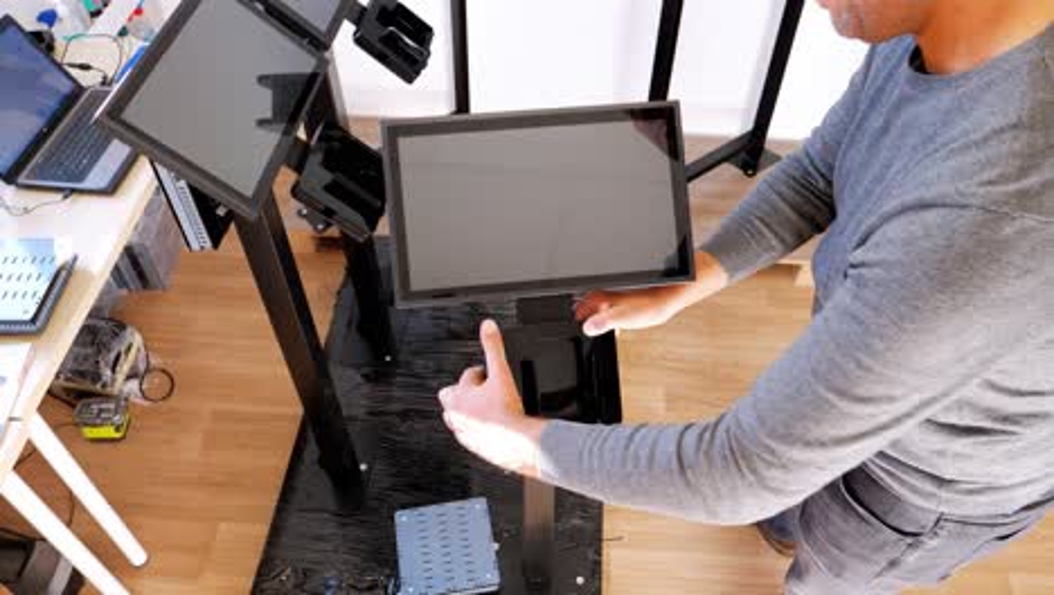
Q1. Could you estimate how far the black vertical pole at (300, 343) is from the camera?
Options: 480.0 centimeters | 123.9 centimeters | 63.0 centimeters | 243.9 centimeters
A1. 243.9 centimeters

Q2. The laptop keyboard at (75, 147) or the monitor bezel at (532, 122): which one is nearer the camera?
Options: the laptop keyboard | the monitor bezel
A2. the monitor bezel

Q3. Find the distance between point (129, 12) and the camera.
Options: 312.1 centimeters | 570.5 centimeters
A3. 312.1 centimeters

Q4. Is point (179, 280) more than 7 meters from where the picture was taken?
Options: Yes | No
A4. No

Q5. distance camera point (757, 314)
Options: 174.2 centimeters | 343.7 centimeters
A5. 343.7 centimeters

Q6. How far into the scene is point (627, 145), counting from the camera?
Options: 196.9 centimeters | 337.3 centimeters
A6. 196.9 centimeters

